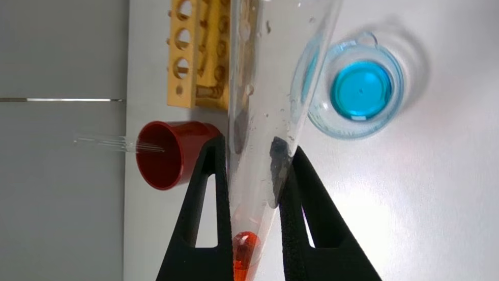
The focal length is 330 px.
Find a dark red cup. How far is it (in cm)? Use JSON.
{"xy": [180, 137], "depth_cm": 36.6}
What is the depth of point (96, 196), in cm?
55.1
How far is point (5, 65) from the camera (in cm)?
40.7
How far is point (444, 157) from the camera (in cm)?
29.3
